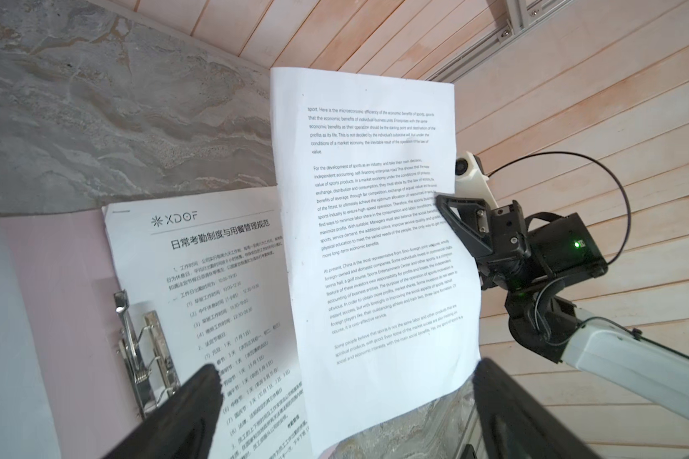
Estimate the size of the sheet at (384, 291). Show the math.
Actual size ~ 28.9 cm
Edges: (356, 74), (401, 413)
Apparent size = sqrt((401 - 356)**2 + (413 - 74)**2) = 342 px
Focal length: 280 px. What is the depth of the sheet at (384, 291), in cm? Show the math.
Distance = focal length * actual size / apparent size = 280 * 28.9 / 342 = 23.7 cm
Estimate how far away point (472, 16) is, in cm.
61.0
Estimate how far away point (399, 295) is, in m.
0.264
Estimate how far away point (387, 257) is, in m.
0.261
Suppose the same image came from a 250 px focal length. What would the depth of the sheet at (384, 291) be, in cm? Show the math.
Distance = focal length * actual size / apparent size = 250 * 28.9 / 342 = 21.1 cm
